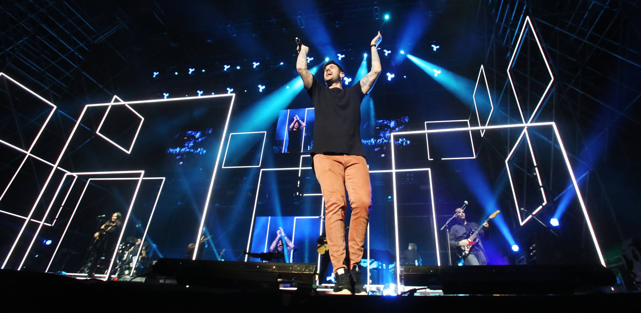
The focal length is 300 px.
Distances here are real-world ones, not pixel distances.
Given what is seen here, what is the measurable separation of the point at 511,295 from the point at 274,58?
8035mm

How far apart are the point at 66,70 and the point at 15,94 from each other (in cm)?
117

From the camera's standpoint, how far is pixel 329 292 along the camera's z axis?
262 cm

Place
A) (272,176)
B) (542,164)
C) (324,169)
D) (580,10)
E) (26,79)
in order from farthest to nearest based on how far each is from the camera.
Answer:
(272,176), (26,79), (542,164), (580,10), (324,169)

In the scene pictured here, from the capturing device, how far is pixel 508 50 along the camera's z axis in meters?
6.40

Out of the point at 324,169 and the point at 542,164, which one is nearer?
the point at 324,169

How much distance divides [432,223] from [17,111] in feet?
36.4

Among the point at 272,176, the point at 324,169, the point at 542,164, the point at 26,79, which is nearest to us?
the point at 324,169

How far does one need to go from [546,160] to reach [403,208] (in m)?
4.40

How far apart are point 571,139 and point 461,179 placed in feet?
12.9

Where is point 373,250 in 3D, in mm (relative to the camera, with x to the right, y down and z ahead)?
(1104, 1952, 6234)

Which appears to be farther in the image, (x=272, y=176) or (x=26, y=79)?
(x=272, y=176)

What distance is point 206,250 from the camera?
998cm

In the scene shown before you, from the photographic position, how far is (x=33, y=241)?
4941 millimetres

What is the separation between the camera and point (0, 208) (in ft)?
21.6

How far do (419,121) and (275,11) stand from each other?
5.28 metres

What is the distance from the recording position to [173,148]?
1119cm

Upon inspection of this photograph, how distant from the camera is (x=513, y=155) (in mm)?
6039

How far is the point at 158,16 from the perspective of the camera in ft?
23.1

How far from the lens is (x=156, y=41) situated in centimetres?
766

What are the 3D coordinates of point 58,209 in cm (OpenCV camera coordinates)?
(-679, 137, 782)

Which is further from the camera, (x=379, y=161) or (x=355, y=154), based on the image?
(x=379, y=161)

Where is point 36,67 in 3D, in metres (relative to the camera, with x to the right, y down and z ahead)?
(-6.61, -2.08, 7.00)
